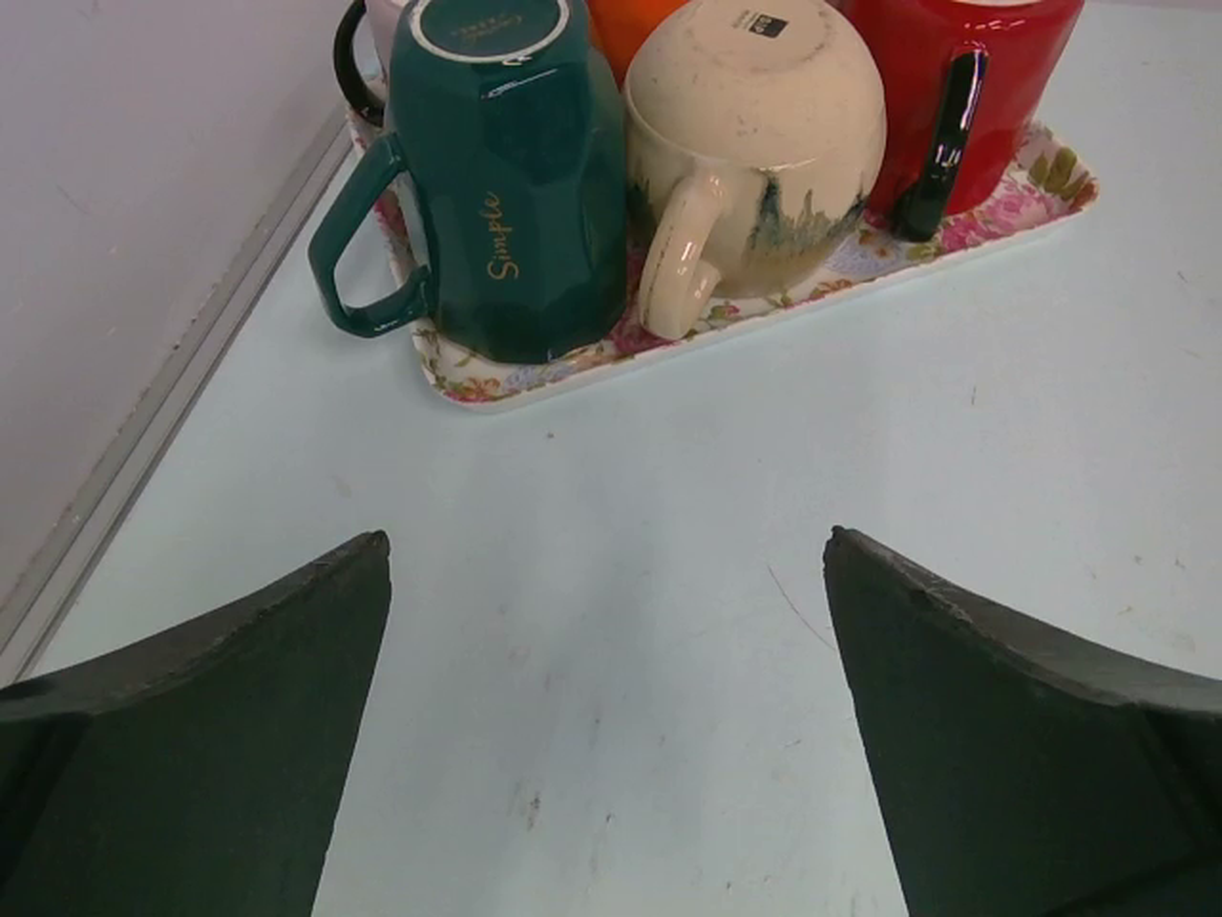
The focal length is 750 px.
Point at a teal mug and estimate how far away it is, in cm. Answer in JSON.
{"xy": [506, 182], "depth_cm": 22.9}
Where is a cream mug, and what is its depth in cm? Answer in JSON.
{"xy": [755, 134], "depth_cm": 23.9}
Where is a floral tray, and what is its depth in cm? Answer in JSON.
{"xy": [1022, 191], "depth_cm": 33.4}
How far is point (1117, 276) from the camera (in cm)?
30.8
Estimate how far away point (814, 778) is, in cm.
21.5
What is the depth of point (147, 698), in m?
0.074
